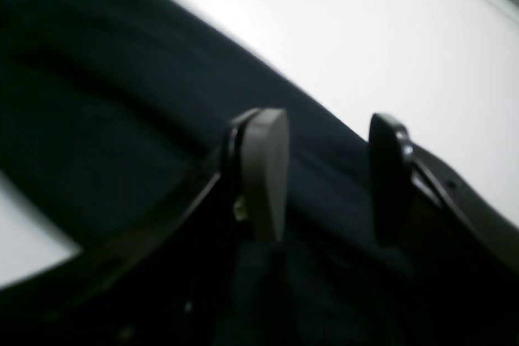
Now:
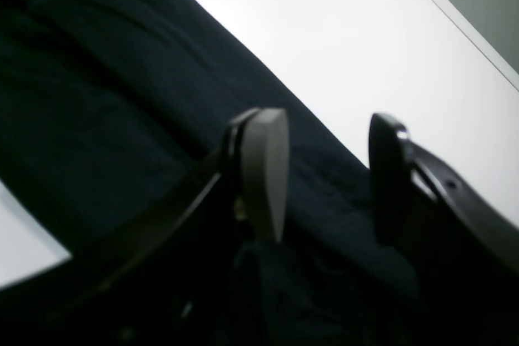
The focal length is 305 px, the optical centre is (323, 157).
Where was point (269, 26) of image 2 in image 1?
[253, 16]
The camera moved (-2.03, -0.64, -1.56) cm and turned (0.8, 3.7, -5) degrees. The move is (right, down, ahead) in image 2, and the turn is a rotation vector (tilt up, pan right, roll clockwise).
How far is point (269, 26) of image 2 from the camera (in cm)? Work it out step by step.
In image 1: (253, 16)
Lens distortion: small
With the camera's turn undone = (253, 16) rotated by (-0.8, -3.7, 5) degrees = (245, 13)
Parallax in x = 245 − 269 = -24 px
Pixels from centre = 245 − 323 = -78 px
Depth = (focal length × move right − pixels from centre × move ahead) ÷ parallax = (305 × (-2.03) − (-78) × (-1.56)) ÷ (-24) = (-619.15 − 121.68) ÷ (-24) = -740.83 ÷ (-24) = 30.9 cm
